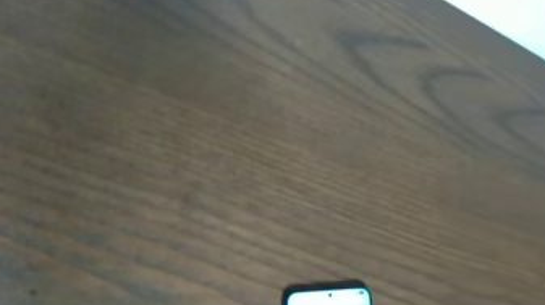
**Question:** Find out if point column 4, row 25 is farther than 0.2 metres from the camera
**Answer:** yes

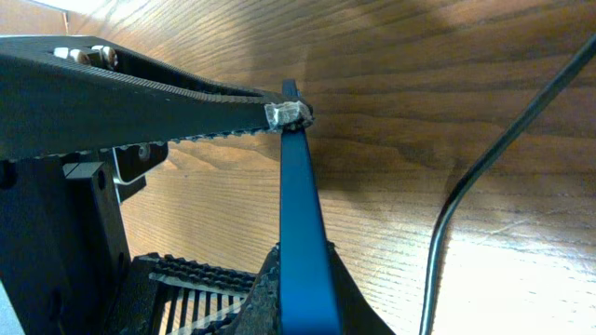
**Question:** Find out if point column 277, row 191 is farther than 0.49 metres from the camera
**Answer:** no

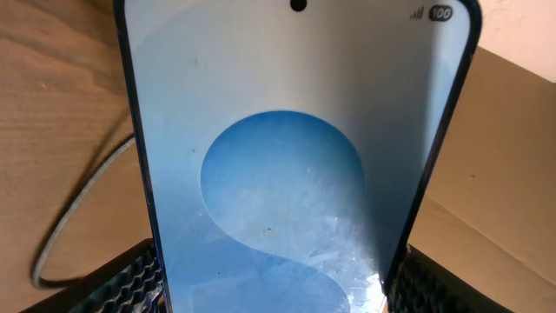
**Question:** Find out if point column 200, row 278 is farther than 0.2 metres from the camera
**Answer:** no

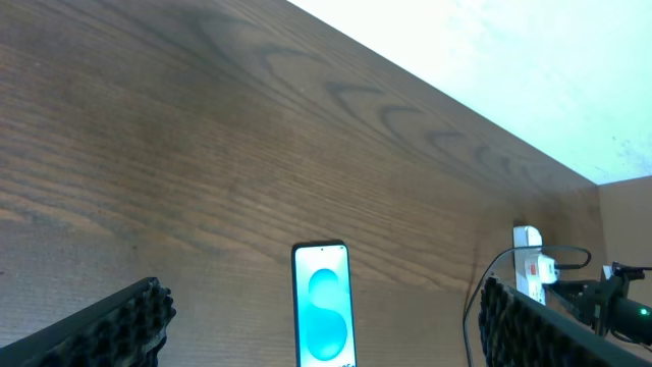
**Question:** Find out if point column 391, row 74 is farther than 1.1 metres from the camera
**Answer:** no

